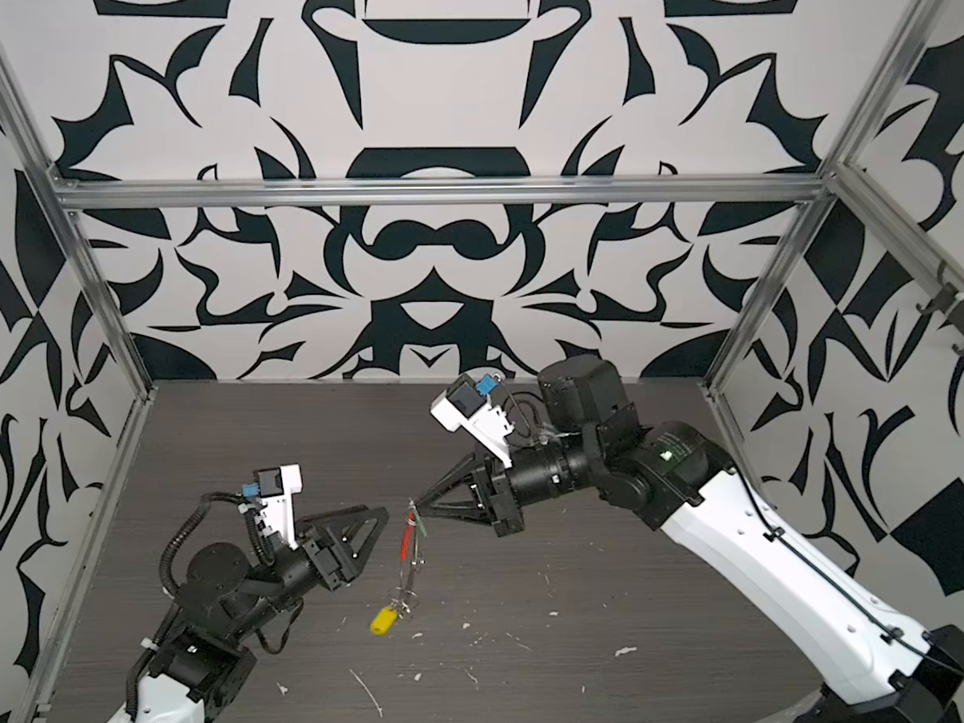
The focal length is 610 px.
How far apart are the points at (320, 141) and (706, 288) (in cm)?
73.2
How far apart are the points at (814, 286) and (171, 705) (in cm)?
109.5
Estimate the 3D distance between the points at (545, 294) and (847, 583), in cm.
78.4
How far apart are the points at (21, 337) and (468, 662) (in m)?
0.81
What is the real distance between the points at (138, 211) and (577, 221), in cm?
72.1
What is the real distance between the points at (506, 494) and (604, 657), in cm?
46.5
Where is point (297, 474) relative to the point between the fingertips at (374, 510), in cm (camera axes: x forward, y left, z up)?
-5.2, 8.1, 4.5
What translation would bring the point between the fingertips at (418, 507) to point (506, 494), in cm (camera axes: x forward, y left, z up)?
-7.0, -7.9, 1.9
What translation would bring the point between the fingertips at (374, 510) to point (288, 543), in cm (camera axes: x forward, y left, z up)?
-6.5, 8.8, -2.8
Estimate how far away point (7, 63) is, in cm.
82.5
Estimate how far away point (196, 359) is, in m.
1.23
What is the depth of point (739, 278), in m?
1.10
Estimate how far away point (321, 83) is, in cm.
84.5
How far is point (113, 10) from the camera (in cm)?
77.7
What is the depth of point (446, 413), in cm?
56.4
